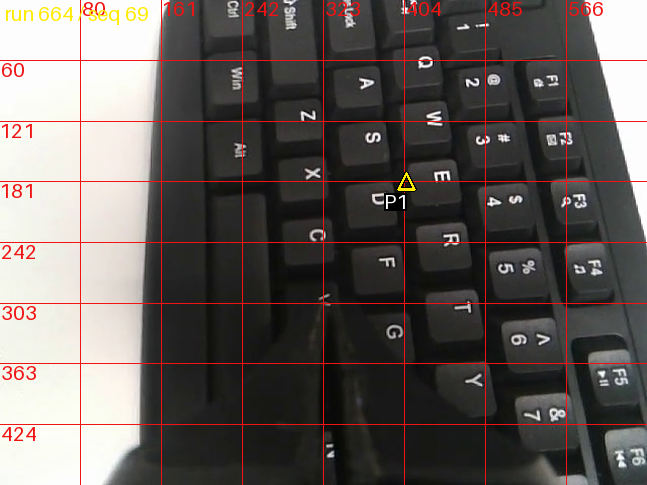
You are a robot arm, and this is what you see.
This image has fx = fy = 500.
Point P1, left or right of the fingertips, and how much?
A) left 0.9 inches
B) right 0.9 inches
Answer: B
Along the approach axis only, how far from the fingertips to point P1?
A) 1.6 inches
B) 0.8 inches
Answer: A
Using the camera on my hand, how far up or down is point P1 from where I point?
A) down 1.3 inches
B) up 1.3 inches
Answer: B
